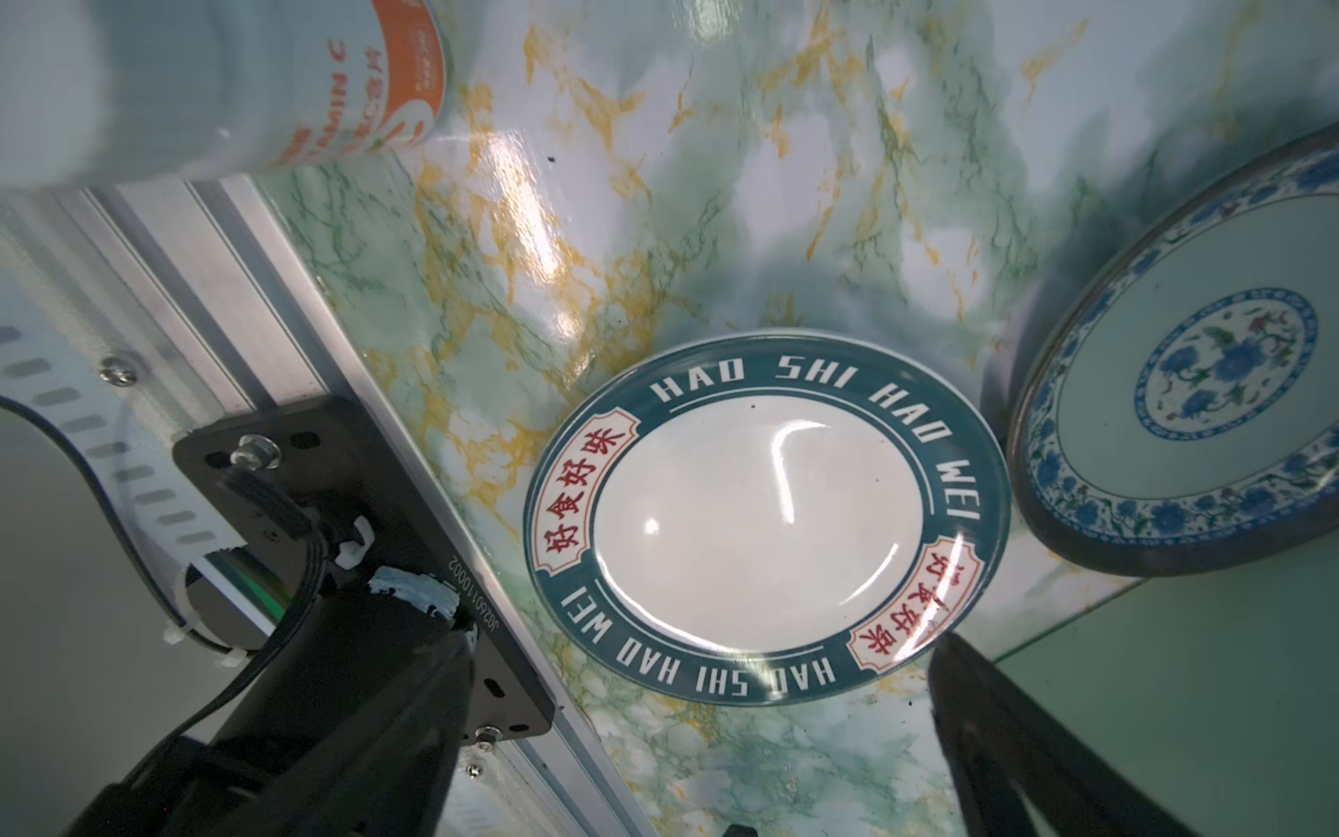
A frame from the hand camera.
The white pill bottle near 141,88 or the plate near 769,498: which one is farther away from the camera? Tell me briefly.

The plate is the more distant one.

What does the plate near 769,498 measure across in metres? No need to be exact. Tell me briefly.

I'd say 0.18 meters.

